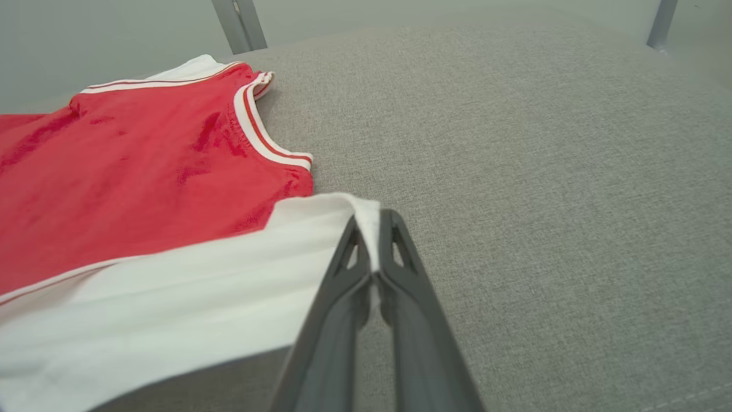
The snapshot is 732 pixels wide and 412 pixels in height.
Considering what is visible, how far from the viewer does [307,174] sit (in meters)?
0.223

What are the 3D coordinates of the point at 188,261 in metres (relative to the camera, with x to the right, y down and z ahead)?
(-0.063, 0.020, 0.127)

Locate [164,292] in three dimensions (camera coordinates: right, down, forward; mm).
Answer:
(-67, 29, 118)

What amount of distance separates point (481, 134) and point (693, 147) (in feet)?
0.436

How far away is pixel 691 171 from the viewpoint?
21.1cm

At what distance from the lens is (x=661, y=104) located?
0.258 metres

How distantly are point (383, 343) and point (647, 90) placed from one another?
0.924 feet

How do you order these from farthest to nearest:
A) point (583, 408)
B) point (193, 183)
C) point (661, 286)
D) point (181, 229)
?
1. point (193, 183)
2. point (181, 229)
3. point (661, 286)
4. point (583, 408)

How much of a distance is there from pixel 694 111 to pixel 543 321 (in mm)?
212

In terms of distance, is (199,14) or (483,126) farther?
(199,14)

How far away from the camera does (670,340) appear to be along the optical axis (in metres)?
0.155

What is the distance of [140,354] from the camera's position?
0.350 feet

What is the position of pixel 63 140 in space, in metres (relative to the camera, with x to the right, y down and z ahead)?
(-0.260, -0.056, 0.296)

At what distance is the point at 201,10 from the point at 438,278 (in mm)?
745

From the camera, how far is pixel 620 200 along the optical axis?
20.2 cm

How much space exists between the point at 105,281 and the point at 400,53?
32.6 centimetres

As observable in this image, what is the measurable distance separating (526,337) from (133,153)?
281 millimetres

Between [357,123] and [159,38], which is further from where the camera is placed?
[159,38]

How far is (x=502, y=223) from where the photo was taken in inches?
7.86

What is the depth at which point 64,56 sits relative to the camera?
2.242ft

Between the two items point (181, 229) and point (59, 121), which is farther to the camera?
point (59, 121)

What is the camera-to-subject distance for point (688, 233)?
185mm

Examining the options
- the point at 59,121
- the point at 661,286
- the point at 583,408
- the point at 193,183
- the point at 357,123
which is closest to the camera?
the point at 583,408
